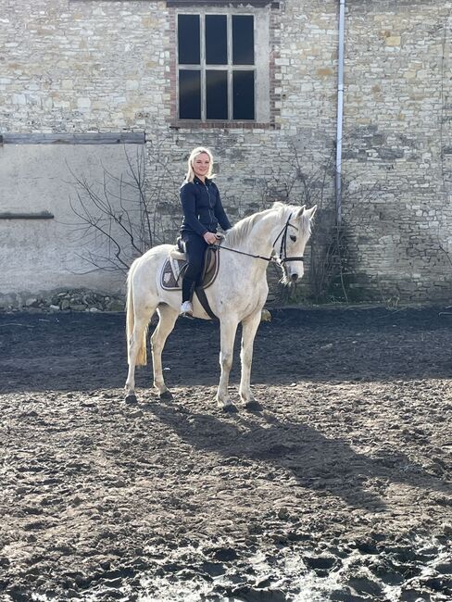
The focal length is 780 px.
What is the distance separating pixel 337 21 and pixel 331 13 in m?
0.21

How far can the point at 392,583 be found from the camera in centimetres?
417

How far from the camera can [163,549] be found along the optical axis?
4.54 m

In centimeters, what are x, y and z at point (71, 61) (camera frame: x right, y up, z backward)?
(-307, 477, -1549)

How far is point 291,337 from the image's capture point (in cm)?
1233

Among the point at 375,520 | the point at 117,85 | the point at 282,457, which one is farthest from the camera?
the point at 117,85

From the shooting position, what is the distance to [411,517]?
5.01 metres

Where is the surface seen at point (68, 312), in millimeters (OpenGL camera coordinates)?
(-3104, -228, -15273)

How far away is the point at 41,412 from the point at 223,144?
30.4ft

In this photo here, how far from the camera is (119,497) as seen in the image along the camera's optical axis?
5.36 metres

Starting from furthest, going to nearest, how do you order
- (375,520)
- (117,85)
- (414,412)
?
(117,85), (414,412), (375,520)

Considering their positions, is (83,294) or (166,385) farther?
(83,294)

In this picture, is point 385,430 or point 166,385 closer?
point 385,430

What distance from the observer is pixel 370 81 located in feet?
52.3

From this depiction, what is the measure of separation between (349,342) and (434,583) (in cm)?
777

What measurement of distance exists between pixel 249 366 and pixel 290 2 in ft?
33.6

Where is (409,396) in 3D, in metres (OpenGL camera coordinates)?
(1.97, -1.03, -8.34)

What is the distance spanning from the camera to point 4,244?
15789 millimetres

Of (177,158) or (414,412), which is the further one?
(177,158)

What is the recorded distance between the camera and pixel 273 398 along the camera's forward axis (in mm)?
8336

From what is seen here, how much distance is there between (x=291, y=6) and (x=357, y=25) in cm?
140

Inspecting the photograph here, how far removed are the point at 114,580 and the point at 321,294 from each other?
12.3 m

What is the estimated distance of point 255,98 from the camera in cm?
1587
